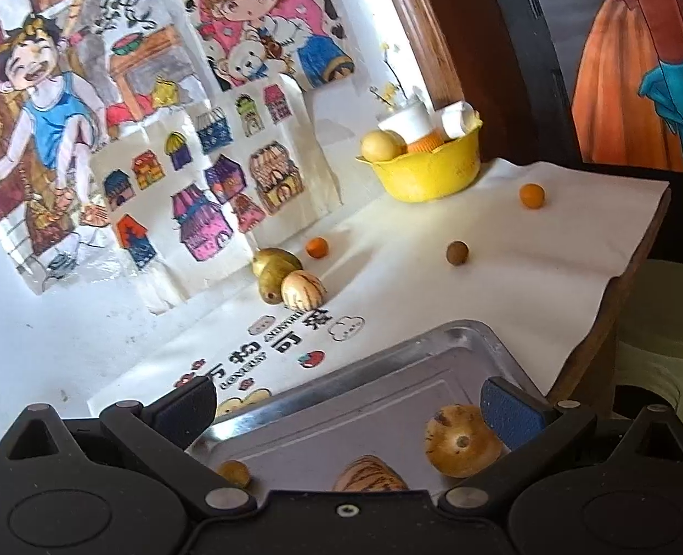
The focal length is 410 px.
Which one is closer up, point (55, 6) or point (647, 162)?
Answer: point (55, 6)
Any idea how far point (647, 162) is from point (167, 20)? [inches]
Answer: 34.3
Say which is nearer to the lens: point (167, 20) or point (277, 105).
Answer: point (167, 20)
